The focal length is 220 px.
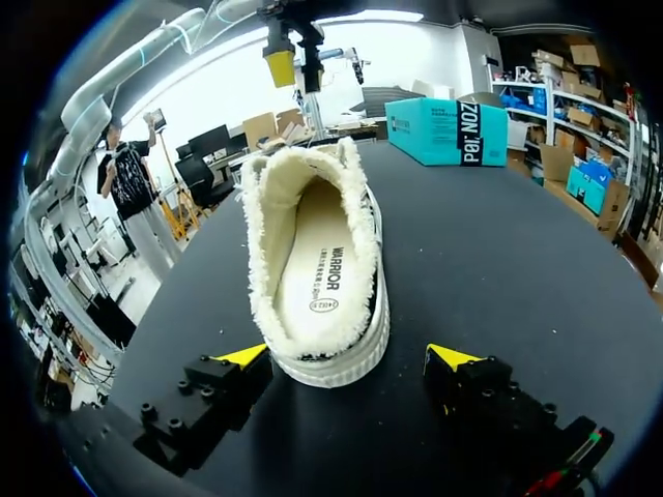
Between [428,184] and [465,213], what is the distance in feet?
0.348

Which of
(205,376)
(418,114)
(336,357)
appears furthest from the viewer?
(418,114)

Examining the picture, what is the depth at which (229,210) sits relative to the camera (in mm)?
380

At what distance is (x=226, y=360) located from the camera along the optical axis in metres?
0.067

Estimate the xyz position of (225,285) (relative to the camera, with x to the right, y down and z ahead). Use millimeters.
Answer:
(-123, 22, 198)

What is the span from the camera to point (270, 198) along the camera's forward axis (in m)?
0.134

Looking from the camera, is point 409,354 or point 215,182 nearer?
point 409,354

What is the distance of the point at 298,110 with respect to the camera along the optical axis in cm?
142.7

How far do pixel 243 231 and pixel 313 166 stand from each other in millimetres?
204

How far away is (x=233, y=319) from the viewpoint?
0.531ft

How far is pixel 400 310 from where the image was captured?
0.482ft

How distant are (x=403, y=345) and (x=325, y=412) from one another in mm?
62

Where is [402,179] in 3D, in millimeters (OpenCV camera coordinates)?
(98, -144, 345)

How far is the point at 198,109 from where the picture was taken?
2.112 m

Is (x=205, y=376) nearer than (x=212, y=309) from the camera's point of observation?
Yes

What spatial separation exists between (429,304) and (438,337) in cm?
2.7

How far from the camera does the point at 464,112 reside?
12.00 inches

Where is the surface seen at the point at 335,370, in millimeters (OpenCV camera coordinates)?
(-5, 52, 98)

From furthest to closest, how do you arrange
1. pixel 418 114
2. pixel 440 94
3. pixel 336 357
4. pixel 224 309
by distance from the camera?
pixel 440 94 > pixel 418 114 > pixel 224 309 > pixel 336 357

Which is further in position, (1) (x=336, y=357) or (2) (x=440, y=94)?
(2) (x=440, y=94)

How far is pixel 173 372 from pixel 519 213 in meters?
0.423

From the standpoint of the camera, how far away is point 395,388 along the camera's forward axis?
0.343 feet

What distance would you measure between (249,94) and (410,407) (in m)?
3.518
